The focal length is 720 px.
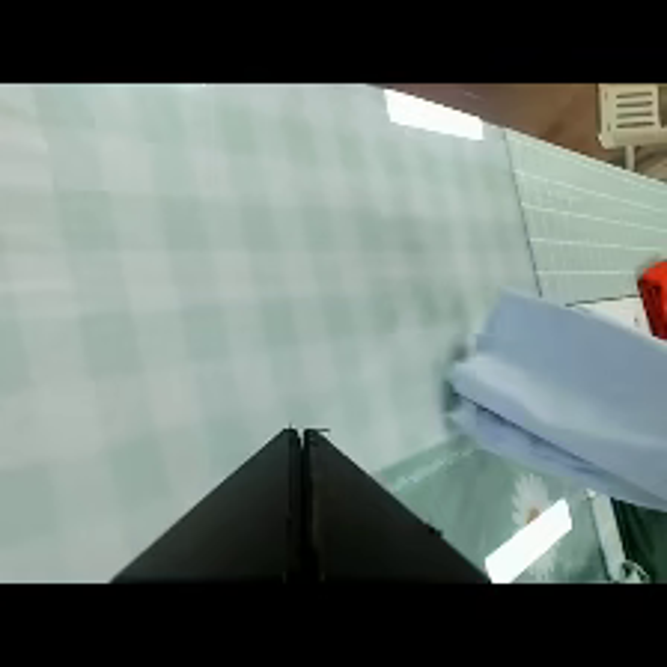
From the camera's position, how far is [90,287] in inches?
17.16

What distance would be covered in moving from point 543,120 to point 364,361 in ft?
11.934

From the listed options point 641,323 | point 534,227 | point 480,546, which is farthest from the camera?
point 641,323

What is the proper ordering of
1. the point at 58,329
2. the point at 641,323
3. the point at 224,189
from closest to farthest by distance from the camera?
the point at 58,329, the point at 224,189, the point at 641,323

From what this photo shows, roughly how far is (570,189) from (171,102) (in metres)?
0.836

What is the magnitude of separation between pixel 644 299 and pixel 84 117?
124.4 centimetres

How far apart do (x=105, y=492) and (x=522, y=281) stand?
2.243 feet

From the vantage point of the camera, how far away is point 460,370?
0.730 metres

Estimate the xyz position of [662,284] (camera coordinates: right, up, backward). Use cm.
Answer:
(69.8, 12.0, -142.0)

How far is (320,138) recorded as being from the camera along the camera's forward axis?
650 millimetres

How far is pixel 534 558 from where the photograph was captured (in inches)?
32.28

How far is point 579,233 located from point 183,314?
0.864 m

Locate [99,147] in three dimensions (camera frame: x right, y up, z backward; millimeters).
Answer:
(-136, 128, -462)

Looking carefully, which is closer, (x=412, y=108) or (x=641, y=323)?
(x=412, y=108)

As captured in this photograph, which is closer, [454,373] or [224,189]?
[224,189]

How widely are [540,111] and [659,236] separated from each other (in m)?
2.508

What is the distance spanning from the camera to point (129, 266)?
0.462m

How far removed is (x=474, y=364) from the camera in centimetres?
72.8

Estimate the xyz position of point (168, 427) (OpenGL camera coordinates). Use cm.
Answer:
(-9.2, -5.3, -46.1)

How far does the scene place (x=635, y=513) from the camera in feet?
3.564

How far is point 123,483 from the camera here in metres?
0.428

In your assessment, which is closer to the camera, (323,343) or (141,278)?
(141,278)

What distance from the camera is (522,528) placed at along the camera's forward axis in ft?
2.666
